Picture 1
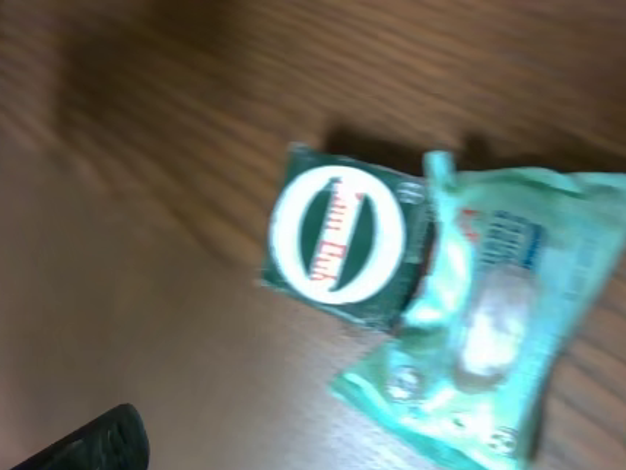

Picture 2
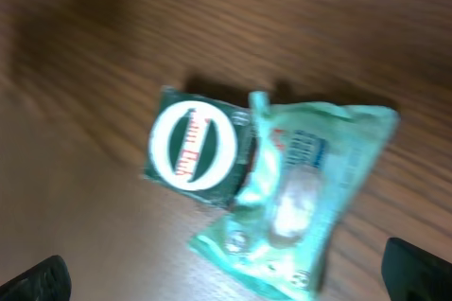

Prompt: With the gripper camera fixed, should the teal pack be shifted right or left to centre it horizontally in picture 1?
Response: Left

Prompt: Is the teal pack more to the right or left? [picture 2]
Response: Right

